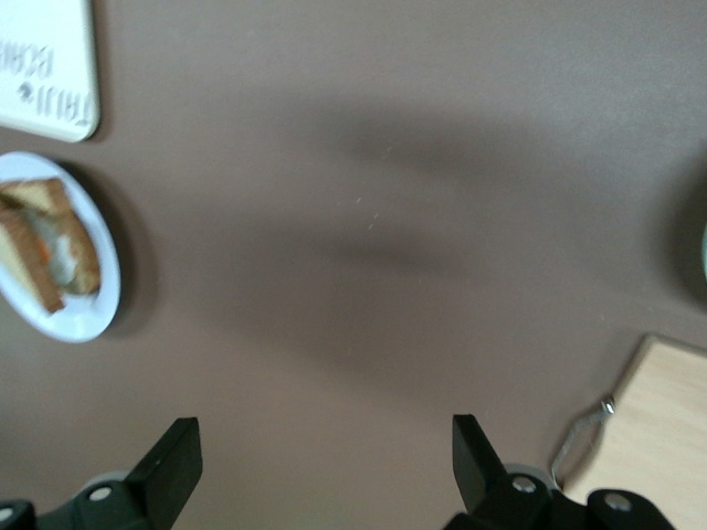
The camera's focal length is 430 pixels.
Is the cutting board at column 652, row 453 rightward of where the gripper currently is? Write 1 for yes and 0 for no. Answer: 1
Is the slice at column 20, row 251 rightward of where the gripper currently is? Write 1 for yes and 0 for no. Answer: 0
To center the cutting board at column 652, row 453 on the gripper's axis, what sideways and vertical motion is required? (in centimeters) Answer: Go 24.2 cm right and 10.3 cm down.
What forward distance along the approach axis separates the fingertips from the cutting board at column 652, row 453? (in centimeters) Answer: Still 15.1 cm.
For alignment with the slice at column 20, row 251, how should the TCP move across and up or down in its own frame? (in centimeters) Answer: You'd move 31.5 cm left and 4.6 cm up.
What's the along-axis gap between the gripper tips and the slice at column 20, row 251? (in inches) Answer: I'd say 10.3 in.
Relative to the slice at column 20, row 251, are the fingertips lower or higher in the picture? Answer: The fingertips are lower in the picture.
